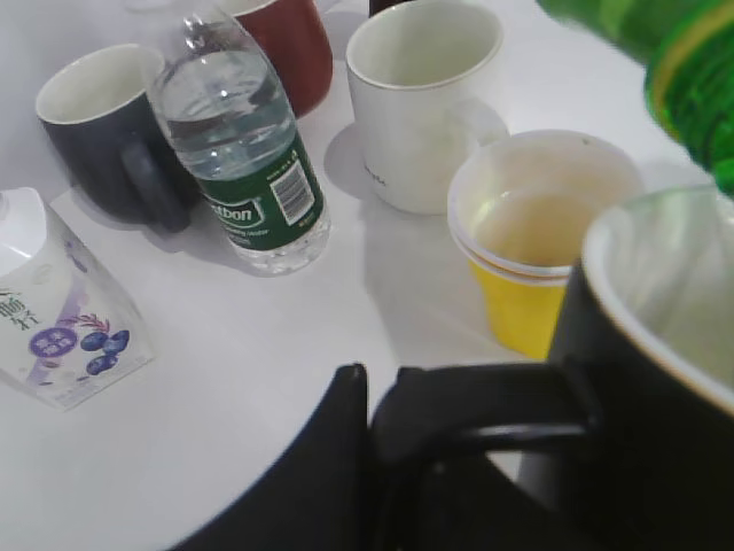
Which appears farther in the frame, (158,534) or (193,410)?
(193,410)

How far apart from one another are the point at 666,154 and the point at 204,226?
283 mm

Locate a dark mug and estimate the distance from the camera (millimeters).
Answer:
(109,127), 313 millimeters

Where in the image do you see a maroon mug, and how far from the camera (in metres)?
[291, 47], 0.388 metres

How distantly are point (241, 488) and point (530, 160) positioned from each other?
0.633 feet

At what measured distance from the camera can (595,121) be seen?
354mm

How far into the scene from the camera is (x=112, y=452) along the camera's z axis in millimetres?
278

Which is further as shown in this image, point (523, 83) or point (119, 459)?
point (523, 83)

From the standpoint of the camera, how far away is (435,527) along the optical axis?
6.5 centimetres

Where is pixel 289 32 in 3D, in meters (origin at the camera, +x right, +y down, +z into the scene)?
(-0.052, -0.150, 0.382)

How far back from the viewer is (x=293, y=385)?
0.280 m

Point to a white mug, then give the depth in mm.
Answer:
(418, 99), 273 mm

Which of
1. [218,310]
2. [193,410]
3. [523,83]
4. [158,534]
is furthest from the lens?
[523,83]

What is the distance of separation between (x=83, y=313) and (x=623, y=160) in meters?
0.246

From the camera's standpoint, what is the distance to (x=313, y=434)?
89 mm

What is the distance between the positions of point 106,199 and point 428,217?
0.643 ft

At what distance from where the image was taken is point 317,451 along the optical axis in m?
0.084

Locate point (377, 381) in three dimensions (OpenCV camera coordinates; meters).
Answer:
(0.005, 0.061, 0.272)

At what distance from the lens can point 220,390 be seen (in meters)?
0.287

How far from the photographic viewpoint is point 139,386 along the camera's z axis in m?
0.299
